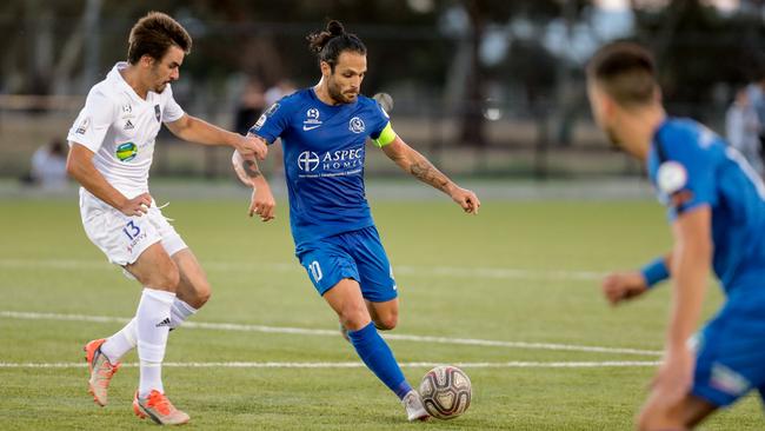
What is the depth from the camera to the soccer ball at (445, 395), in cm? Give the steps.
Opposite edges: (445, 364), (445, 419)
Physical span parallel to the image plane ≈ 30.7 cm
Span in the image = 419 - 364 = 55 px
Focal length ≈ 2610 px
Distance from the camera = focal length * physical span / span in the image = 2610 * 30.7 / 55 = 1456.9 cm
